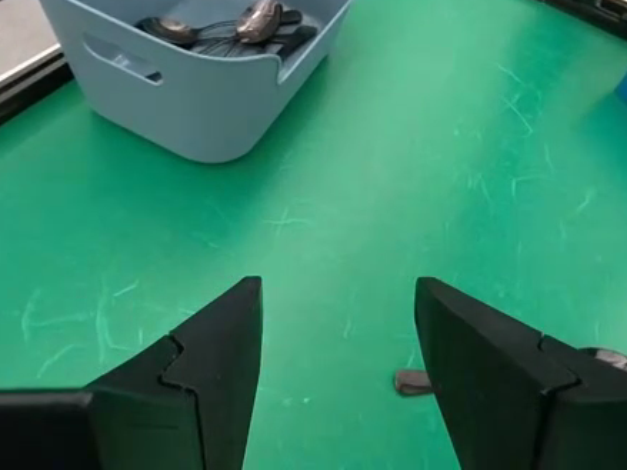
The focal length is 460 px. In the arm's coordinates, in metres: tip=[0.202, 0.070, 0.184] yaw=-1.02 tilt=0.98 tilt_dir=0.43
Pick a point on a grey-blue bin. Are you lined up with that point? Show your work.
Grey-blue bin: pixel (204, 110)
Where the gripper would land if lowered straight down: (255, 441)
Gap right in the picture ≈ -0.051 m
Gap up in the picture ≈ 0.185 m
Picture right, in the arm's axes = (cos(yaw), sin(yaw)) = (cos(-1.02), sin(-1.02)) = (0.523, -0.852)
Picture up, in the arm's axes = (-sin(yaw), cos(yaw)) = (0.852, 0.523)
Move = gap right × picture right + gap up × picture up = -0.051 × (0.523, -0.852) + 0.185 × (0.852, 0.523) = (0.131, 0.140) m
New position = tip + move = (0.202, 0.070) + (0.131, 0.140) = (0.333, 0.210) m
Distance to move = √(0.131² + 0.140²) = 0.192 m
Lined up (within 0.02 m)? 0.192 ≥ 0.02, so no
